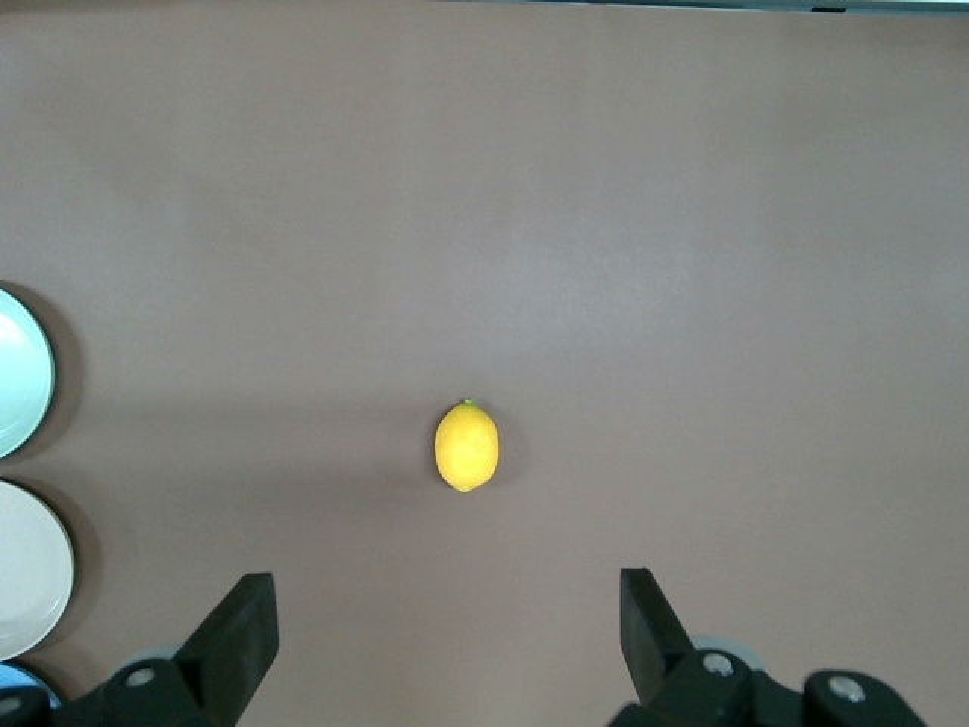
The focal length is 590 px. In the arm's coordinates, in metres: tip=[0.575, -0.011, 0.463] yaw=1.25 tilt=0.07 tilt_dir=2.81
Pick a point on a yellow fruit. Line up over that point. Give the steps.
Yellow fruit: at (465, 439)
Going straight down, the gripper lands at: (474, 401)
Gap right in the image ≈ -0.009 m
Gap up in the image ≈ -0.034 m
Image right, in the arm's axes = (cos(yaw), sin(yaw)) = (cos(1.25), sin(1.25)) = (0.315, 0.949)
Image up, in the arm's axes = (-sin(yaw), cos(yaw)) = (-0.949, 0.315)
Move = gap right * image right + gap up * image up = -0.009 * (0.315, 0.949) + (-0.034) * (-0.949, 0.315) = (0.029, -0.019) m
Goal = tip + move = (0.575, -0.011) + (0.029, -0.019) = (0.604, -0.030) m
Distance to move = sqrt(0.029^2 + (-0.019)^2) = 0.035 m
Already lined up (within 0.02 m)? 0.035 >= 0.02, so no
